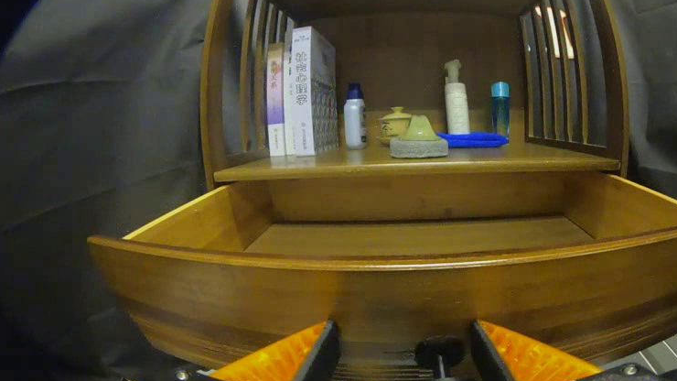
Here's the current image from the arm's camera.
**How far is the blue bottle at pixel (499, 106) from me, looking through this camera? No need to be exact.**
approx. 49 cm

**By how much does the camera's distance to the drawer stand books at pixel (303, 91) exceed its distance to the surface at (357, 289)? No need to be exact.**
approx. 31 cm

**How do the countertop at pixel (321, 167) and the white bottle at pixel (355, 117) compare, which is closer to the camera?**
the countertop

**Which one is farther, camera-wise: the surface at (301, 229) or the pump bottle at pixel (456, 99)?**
the pump bottle at pixel (456, 99)

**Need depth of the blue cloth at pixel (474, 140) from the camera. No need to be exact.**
approx. 46 cm

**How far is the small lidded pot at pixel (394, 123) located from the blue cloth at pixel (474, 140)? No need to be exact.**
approx. 15 cm

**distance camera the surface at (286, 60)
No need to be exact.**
approx. 48 cm

